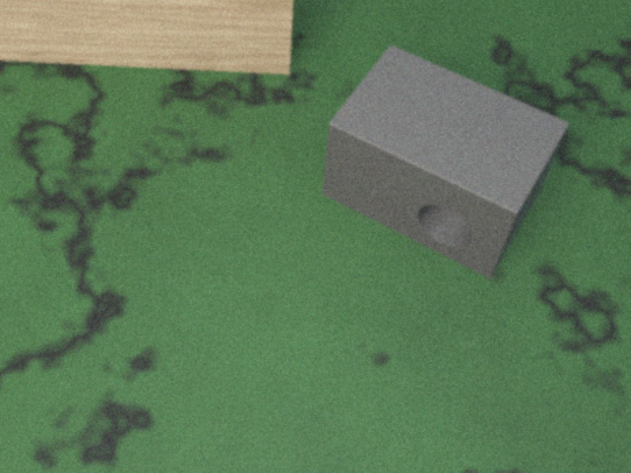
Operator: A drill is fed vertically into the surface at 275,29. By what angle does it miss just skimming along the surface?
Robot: 0°
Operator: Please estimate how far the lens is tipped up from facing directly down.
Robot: 34°
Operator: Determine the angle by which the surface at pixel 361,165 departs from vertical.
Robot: 0°
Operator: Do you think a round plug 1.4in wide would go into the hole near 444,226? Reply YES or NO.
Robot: NO
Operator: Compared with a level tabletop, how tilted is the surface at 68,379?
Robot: 0°
